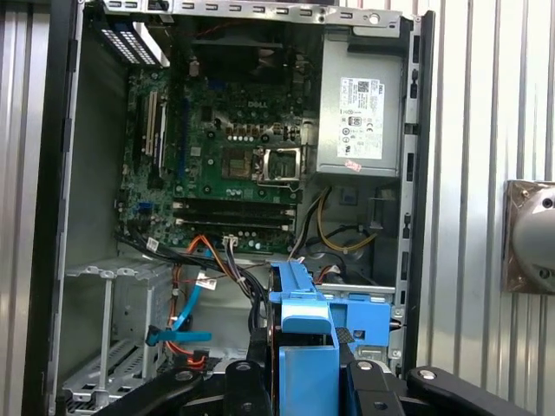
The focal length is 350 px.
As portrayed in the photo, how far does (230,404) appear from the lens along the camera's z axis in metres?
0.09

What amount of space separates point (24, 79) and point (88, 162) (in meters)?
0.24

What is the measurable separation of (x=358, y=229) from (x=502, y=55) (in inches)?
13.04

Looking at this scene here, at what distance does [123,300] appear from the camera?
479mm

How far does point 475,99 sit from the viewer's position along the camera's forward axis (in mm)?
492

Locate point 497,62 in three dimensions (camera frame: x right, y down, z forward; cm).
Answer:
(32.1, -21.6, 49.3)

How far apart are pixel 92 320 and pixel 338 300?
0.996ft

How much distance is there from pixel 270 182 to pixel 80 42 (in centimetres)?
25.9

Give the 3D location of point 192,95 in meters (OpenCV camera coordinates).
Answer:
(-0.115, -0.160, 0.472)

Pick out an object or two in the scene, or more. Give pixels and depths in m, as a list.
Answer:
- motherboard (233, 147): 0.470 m
- disk (306, 334): 0.130 m

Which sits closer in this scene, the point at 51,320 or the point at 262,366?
the point at 262,366

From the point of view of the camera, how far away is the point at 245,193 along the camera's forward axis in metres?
0.47

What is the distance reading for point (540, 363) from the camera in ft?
1.59

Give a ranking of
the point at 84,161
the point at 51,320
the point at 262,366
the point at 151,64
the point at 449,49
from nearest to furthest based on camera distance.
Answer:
the point at 262,366 < the point at 51,320 < the point at 84,161 < the point at 151,64 < the point at 449,49

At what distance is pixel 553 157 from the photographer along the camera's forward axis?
489 millimetres

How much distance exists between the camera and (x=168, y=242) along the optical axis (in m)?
0.47

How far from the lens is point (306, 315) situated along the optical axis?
12.7 cm

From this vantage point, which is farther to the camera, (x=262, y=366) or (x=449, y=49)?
(x=449, y=49)
